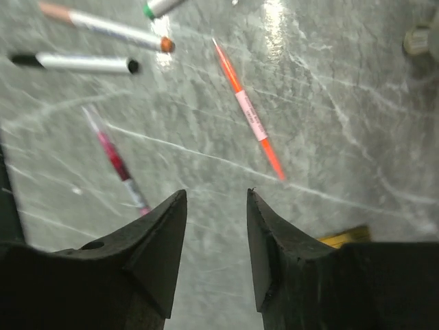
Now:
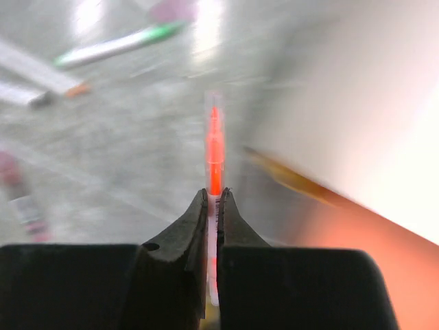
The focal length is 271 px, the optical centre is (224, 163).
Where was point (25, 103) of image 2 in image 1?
[118, 70]
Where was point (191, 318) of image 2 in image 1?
on the gripper
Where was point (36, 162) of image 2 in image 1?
[137, 139]
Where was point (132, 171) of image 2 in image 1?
[243, 133]
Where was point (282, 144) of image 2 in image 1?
out of view
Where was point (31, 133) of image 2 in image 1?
[127, 106]
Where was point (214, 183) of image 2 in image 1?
moved
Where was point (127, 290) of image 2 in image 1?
on the gripper
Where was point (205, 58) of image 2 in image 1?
out of view
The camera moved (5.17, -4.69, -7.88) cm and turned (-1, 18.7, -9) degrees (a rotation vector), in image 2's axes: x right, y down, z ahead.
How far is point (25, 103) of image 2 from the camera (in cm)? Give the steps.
Match in image 1: (118, 70)
Lens distortion: small
Corrected for the turn = (118, 70) rotated by (1, -18.7, 9) degrees = (17, 18)
Disparity in y = 18 − 103 = -85 px
Pixels from centre = 18 − 163 = -145 px
Depth = (focal length × move down − pixels from centre × move ahead) ÷ disparity = (271 × (-4.69) − (-145) × (-7.88)) ÷ (-85) = (-1270.99 − 1142.6) ÷ (-85) = -2413.59 ÷ (-85) = 28.4 cm
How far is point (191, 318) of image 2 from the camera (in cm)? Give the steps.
Match in image 1: it moves with the camera, so can't triangulate
Estimated depth ≈ 7.3 cm
